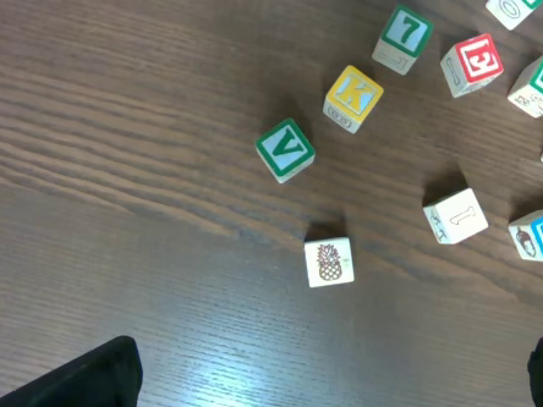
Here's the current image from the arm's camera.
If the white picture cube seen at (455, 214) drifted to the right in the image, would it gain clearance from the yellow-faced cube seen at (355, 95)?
yes

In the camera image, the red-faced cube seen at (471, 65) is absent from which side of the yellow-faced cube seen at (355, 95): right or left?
left

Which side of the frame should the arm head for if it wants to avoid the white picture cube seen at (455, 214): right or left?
left

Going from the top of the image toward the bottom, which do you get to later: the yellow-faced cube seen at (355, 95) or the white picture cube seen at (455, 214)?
the white picture cube

